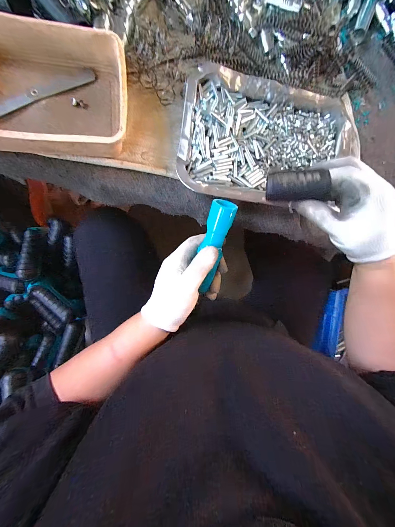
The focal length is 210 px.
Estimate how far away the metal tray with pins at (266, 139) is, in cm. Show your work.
Opposite edges: (179, 140), (359, 140)
Physical size ≈ 26.0 cm
Apparent size = 359 - 179 = 180 px
Distance = focal length · physical size / apparent size = 210 · 26.0 / 180 = 30.3 cm
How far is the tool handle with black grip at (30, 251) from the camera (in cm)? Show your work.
Opposite edges: (34, 228), (26, 281)
Physical size ≈ 11.0 cm
Apparent size = √((34 - 26)² + (281 - 228)²) = 54 px
Distance = focal length · physical size / apparent size = 210 · 11.0 / 54 = 42.8 cm
